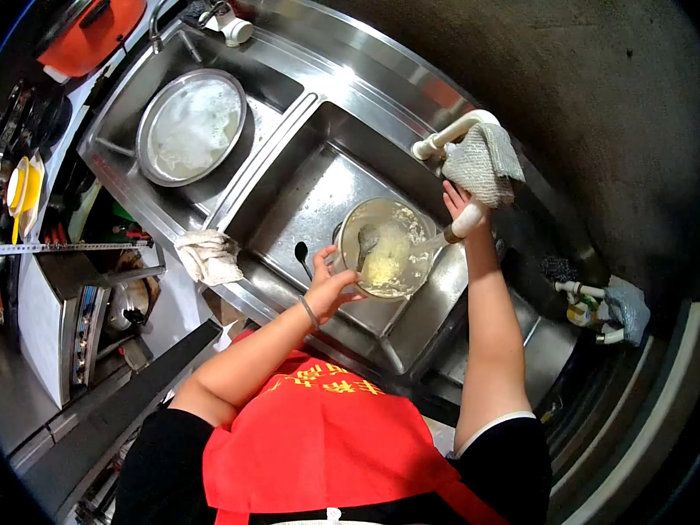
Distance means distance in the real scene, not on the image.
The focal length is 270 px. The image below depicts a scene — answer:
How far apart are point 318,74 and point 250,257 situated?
20.62 inches

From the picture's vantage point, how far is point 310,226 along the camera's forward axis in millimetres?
763

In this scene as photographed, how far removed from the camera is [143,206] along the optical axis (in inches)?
19.46

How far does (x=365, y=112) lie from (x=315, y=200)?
31.3 centimetres

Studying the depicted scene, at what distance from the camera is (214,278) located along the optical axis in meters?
0.494

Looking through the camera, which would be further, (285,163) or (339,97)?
(285,163)

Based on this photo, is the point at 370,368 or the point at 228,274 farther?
the point at 370,368

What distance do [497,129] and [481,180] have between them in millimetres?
59

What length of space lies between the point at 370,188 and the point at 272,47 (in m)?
0.493

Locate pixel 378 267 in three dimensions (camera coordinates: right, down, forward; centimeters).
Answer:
(5.6, 1.0, 52.6)

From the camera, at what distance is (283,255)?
0.760 m

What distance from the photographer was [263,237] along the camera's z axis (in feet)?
2.428

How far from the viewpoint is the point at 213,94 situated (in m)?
0.609

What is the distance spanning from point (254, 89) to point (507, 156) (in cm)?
78.9

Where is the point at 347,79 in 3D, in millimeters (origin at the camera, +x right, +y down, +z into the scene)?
(-8, -401, 491)

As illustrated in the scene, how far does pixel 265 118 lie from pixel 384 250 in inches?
22.34

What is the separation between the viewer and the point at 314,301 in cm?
38.3

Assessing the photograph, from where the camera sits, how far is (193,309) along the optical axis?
1.240 m

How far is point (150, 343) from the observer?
4.073 ft

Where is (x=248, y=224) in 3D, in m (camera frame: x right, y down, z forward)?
(-0.285, -0.104, 0.714)

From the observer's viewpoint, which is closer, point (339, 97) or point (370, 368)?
point (339, 97)
